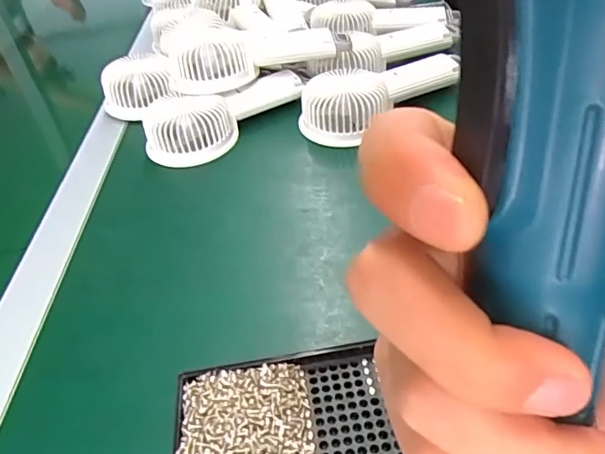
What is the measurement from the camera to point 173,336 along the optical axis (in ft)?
1.050

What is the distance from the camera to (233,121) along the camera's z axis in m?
0.482

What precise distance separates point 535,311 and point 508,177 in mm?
30

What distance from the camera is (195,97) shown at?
1.559ft

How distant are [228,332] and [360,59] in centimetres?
32.6

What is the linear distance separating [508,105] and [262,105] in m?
0.426

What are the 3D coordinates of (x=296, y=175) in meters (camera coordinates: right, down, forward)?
(-0.006, -0.045, 0.438)

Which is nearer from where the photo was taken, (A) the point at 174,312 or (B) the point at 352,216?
(A) the point at 174,312

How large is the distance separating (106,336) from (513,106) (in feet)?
0.994

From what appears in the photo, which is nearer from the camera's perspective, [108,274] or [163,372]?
[163,372]

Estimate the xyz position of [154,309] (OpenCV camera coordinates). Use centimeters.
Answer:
(-10.1, 5.6, 33.8)

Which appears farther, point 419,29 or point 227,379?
point 419,29

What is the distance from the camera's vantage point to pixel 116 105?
0.523 m

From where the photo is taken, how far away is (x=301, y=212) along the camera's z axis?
0.403m

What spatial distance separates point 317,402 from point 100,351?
0.481ft

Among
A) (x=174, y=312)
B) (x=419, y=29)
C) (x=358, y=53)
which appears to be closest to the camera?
(x=174, y=312)

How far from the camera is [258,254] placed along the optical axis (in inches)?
14.67

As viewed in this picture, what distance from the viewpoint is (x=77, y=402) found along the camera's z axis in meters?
0.291

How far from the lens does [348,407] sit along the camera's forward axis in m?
0.263

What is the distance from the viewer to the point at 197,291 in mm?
347

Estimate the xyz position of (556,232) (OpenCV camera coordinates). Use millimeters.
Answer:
(49, 1, 96)

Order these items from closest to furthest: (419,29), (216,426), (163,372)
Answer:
1. (216,426)
2. (163,372)
3. (419,29)

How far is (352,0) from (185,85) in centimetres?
26.7
